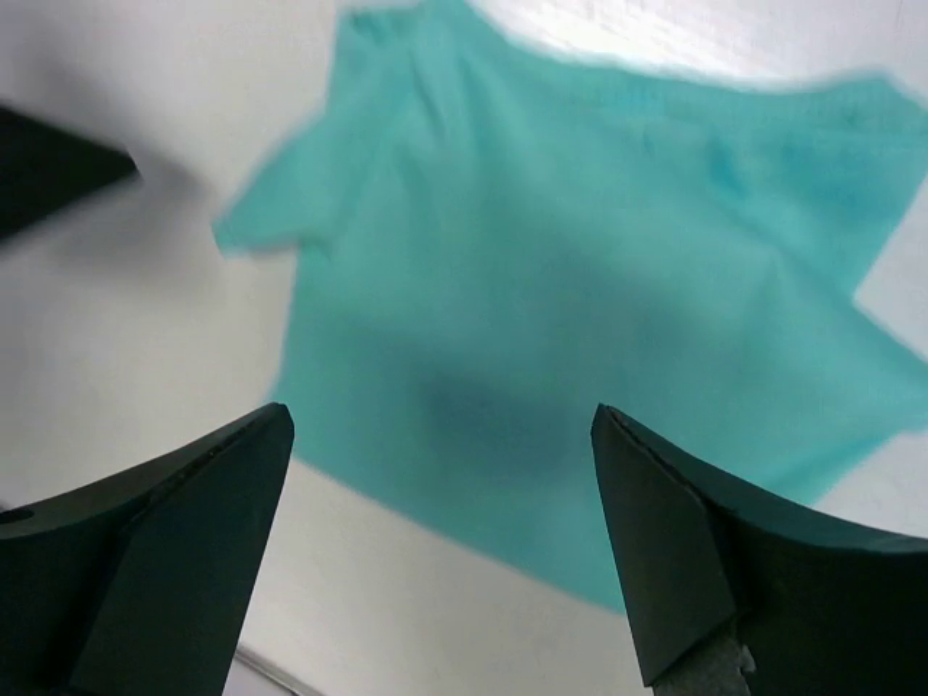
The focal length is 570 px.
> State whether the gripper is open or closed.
The gripper is open, with a wide gap between its two fingers.
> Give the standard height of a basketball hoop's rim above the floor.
10 feet (about 3.05 metres)
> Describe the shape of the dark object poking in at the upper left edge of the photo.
Pointed, like a wedge
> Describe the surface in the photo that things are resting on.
A plain, whitish flat surface
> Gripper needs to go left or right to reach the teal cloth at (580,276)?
right
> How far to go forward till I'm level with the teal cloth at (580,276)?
around 0.102 m
